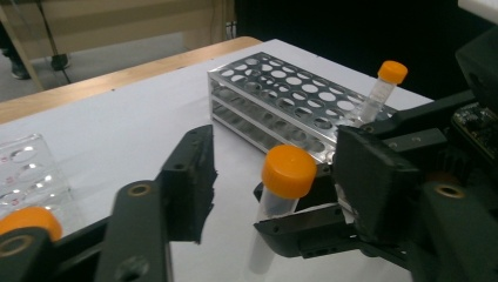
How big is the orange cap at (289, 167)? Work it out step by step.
Physical size ≈ 2.3 cm
Endpoints: (280, 195), (296, 147)
Size in the image = √((296 - 280)² + (195 - 147)²) = 51 px
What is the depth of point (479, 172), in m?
0.11
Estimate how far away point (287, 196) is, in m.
0.11
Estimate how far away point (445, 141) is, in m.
0.11
